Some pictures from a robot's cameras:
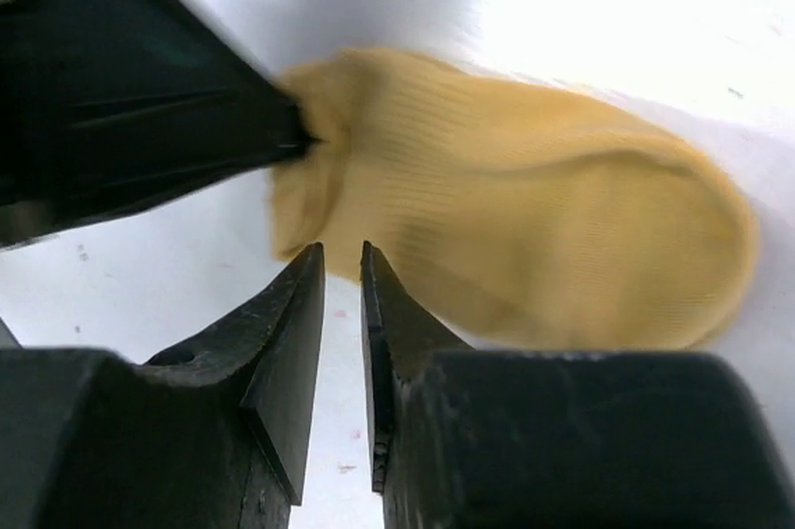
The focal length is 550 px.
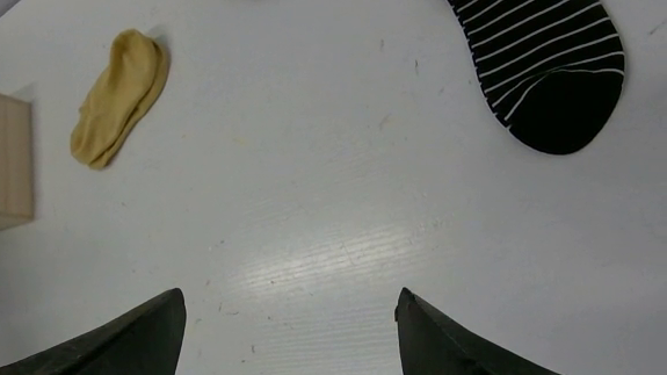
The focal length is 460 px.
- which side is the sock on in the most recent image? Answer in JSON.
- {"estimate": "right"}
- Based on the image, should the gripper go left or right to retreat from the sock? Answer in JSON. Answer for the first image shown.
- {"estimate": "left"}
